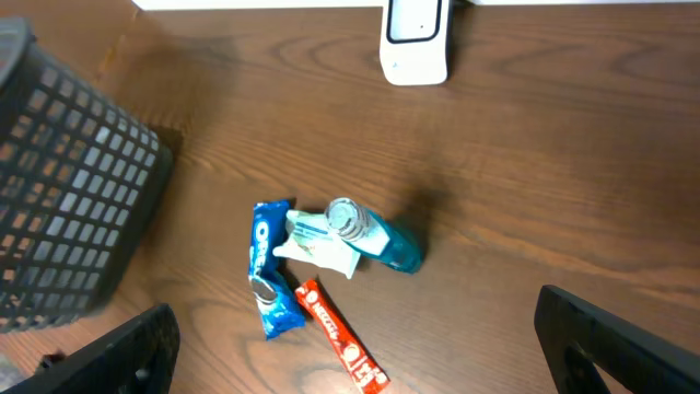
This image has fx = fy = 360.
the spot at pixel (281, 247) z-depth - 18 inches.
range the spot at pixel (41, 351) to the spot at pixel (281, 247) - 21 inches.
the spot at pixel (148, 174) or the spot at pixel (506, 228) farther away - The spot at pixel (148, 174).
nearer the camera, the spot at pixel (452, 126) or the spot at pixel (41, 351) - The spot at pixel (452, 126).
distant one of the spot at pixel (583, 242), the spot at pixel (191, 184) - The spot at pixel (191, 184).
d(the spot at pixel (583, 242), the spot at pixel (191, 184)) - 23 inches.
